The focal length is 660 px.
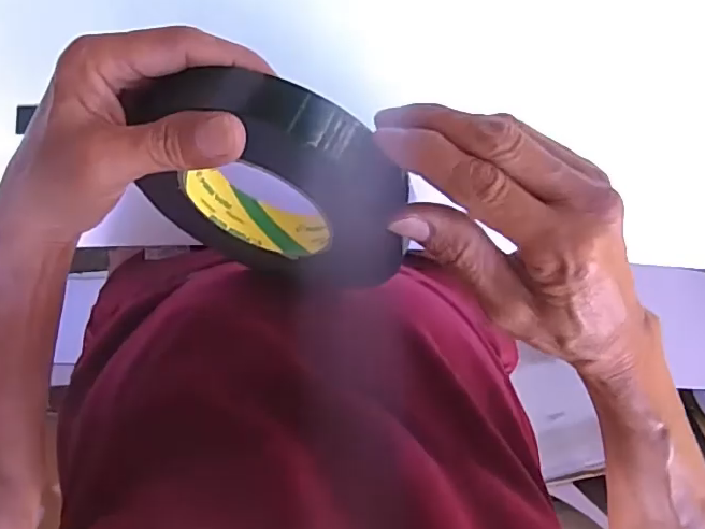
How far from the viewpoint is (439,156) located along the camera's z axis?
0.839ft

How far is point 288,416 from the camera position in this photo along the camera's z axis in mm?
287

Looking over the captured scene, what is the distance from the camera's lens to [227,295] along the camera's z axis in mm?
361

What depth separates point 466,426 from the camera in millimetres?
314

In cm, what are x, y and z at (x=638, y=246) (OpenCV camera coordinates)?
(25.8, -2.3, 55.9)

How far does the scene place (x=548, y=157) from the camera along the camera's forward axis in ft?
0.833

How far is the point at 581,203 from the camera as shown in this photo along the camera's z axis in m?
0.250

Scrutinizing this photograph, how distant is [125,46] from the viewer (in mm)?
257

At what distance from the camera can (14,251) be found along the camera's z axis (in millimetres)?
275

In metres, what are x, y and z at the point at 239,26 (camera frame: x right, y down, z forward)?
(-0.078, -0.177, 0.460)

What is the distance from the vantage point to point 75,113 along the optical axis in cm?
25.3

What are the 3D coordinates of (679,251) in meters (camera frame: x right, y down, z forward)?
(0.308, -0.022, 0.571)
